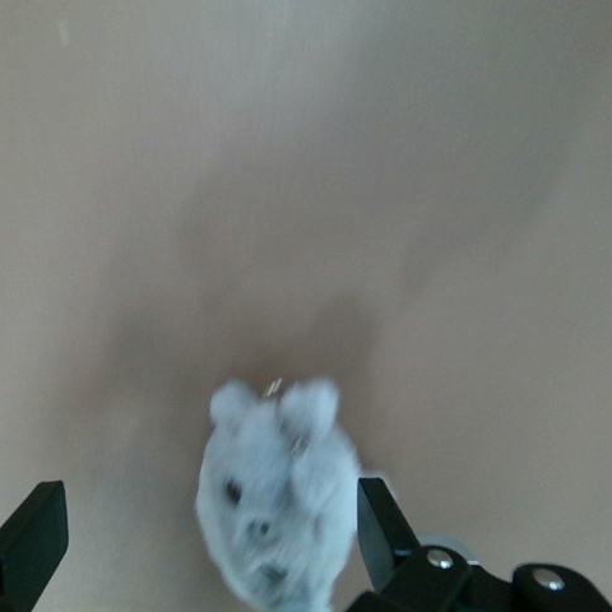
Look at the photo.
From the lens, the plush toy is about 217 millimetres away.
The lateral correction needed for the plush toy is to the right.
